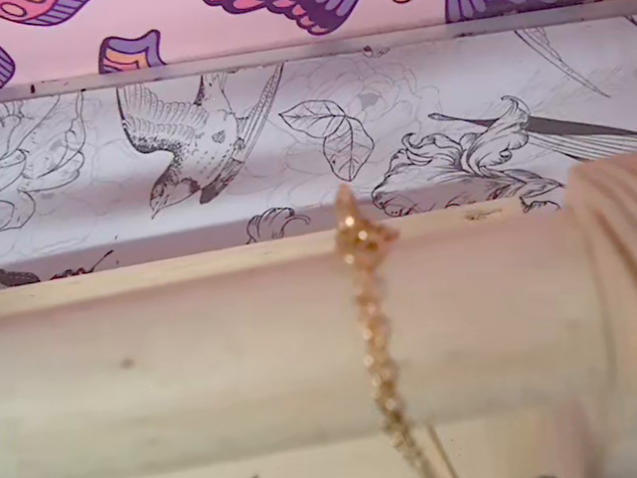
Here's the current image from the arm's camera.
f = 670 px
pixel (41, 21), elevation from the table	0.03 meters.
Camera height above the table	0.31 meters.
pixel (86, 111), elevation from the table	0.00 meters.
